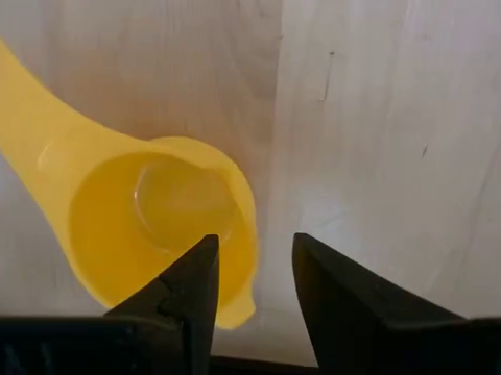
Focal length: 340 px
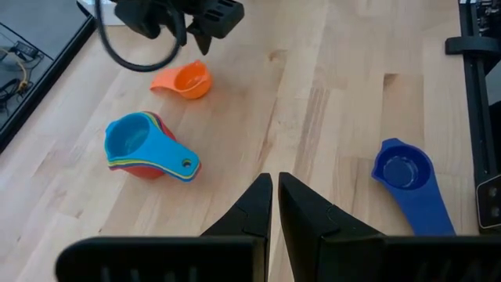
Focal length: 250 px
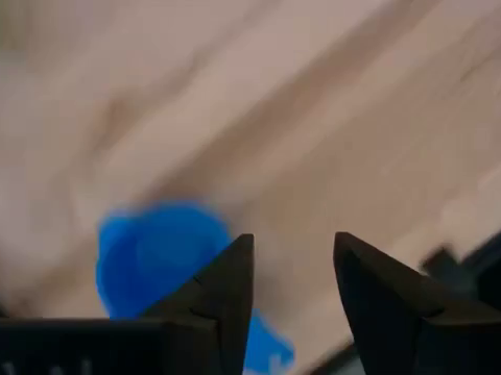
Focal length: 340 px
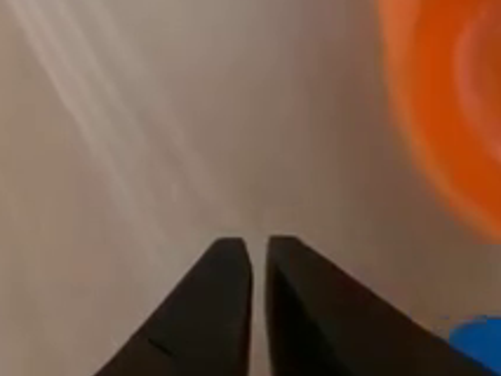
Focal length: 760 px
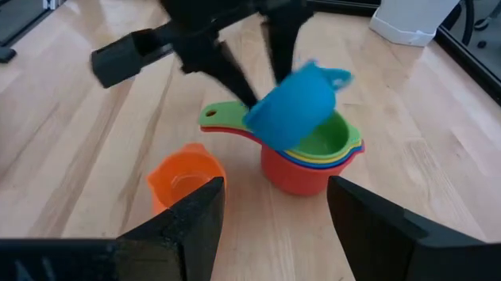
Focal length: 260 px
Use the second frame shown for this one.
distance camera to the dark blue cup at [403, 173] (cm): 26.9
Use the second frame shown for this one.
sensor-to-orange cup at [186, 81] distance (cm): 40.4
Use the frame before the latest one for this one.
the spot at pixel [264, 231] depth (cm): 14.8
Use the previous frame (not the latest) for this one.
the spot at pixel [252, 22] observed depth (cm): 14.0
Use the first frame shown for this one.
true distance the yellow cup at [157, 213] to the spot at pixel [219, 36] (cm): 8.7
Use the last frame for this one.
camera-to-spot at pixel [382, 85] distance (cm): 39.1
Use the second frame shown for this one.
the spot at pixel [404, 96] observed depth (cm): 32.2
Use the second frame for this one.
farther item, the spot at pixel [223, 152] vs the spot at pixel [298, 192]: spot at pixel [223, 152]
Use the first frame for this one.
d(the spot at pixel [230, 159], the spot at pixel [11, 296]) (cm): 16.6
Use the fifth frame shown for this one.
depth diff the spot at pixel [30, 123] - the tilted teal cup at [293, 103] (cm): 11.5
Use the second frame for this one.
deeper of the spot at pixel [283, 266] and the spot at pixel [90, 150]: spot at pixel [90, 150]
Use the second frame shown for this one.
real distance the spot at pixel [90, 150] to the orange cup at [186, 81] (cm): 19.6
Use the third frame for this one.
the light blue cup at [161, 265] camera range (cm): 23.2
